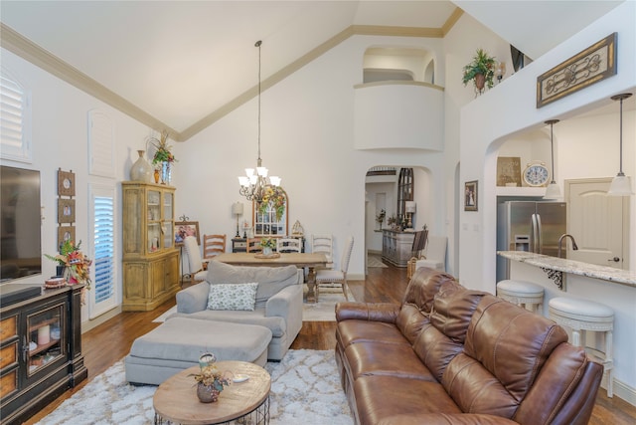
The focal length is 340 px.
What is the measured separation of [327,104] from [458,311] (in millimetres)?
5948

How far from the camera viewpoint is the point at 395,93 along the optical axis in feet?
23.3

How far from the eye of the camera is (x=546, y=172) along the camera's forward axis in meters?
5.26

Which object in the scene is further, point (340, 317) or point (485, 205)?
point (485, 205)

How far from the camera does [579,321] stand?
107 inches

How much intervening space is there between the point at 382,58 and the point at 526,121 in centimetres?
572

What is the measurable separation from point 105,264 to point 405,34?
724 cm

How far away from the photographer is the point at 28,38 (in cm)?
323

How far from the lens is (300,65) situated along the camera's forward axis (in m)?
7.28

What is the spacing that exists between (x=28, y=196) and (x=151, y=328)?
6.84 feet

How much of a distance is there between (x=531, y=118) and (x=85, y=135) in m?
5.27

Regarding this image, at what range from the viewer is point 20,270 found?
118 inches

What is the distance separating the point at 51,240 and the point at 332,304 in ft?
12.4

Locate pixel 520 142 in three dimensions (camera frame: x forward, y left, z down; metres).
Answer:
(5.92, -3.53, -1.21)

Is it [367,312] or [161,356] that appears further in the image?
[367,312]

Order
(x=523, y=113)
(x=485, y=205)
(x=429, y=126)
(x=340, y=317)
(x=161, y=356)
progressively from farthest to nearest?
(x=429, y=126) > (x=485, y=205) > (x=523, y=113) > (x=340, y=317) > (x=161, y=356)

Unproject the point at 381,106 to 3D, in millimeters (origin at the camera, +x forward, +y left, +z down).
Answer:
(7145, -1330, -2219)

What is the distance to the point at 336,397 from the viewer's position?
107 inches

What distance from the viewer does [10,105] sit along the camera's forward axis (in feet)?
10.1

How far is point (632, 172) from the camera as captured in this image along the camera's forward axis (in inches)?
179

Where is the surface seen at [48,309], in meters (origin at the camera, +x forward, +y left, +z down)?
(2.74, 2.18, 0.78)

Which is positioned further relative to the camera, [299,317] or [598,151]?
[598,151]

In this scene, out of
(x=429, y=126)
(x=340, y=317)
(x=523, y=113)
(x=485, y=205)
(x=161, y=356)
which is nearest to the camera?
(x=161, y=356)
